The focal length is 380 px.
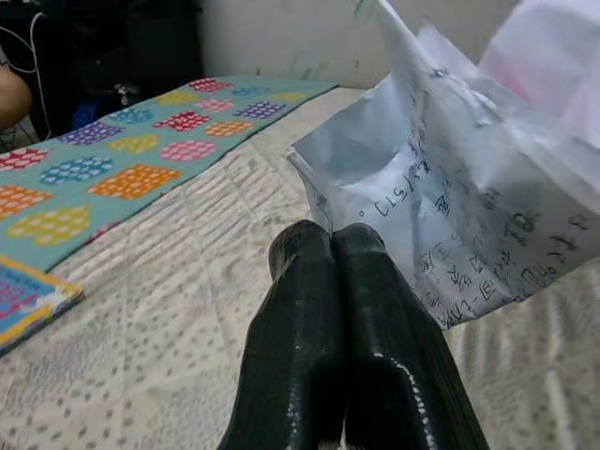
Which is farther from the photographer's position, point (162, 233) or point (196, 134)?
point (196, 134)

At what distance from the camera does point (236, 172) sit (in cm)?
77.8

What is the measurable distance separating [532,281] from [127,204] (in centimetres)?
68.3

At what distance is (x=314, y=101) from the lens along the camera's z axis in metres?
1.209

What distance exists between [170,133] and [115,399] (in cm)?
76.2

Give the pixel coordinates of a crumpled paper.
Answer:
[479,187]

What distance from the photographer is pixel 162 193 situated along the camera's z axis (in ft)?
2.312

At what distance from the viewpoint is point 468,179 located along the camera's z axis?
9.2 cm

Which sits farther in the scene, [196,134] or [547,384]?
[196,134]

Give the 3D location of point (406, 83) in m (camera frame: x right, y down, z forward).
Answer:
(0.031, -0.040, 0.110)

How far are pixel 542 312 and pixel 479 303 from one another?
39.1cm

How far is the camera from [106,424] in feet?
1.070

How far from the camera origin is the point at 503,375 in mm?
357

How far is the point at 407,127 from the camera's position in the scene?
0.121 meters

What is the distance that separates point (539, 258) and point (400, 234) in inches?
1.83

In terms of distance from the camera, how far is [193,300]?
0.455 meters

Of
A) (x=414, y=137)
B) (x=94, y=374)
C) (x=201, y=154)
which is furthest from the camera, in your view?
(x=201, y=154)

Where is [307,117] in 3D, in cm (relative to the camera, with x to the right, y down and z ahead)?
(1.8, -29.6, 107.1)
